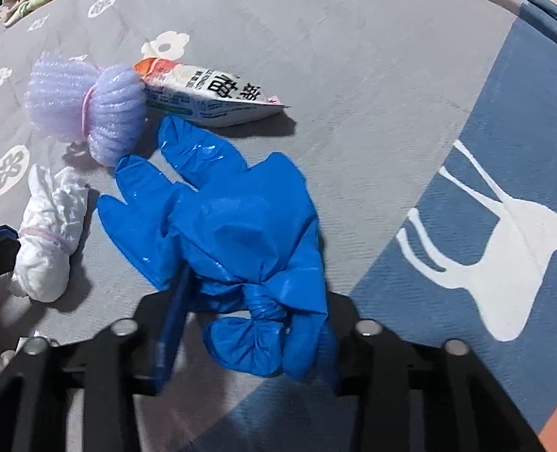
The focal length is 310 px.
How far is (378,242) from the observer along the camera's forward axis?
0.133 metres

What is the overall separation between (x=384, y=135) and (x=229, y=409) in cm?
15.4

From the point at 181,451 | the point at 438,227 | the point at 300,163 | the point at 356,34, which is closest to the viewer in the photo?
the point at 181,451

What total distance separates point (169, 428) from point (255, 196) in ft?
0.341

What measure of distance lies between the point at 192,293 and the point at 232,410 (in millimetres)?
51

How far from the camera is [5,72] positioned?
0.223 meters

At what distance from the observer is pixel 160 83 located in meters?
0.151

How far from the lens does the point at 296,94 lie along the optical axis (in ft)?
0.586

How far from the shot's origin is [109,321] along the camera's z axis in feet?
0.405

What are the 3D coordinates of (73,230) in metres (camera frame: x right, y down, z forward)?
(-0.103, 0.005, 0.132)

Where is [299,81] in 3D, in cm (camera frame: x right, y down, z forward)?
(1.5, -9.2, 18.3)

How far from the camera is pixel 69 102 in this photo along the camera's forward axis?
0.436ft

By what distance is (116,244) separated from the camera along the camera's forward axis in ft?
0.455

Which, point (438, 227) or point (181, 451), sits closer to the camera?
point (181, 451)

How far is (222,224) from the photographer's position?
0.109 m

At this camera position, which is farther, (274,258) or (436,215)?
(436,215)

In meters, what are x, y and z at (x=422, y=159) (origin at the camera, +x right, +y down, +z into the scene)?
(0.078, -0.034, 0.150)

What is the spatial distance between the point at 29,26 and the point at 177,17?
0.958ft

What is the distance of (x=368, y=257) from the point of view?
5.15 inches

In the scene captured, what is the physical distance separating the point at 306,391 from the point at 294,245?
0.192 feet

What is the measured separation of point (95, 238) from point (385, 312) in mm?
145

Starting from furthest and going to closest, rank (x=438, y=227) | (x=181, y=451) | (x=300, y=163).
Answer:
(x=300, y=163), (x=438, y=227), (x=181, y=451)

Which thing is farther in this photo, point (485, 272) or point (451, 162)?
point (451, 162)
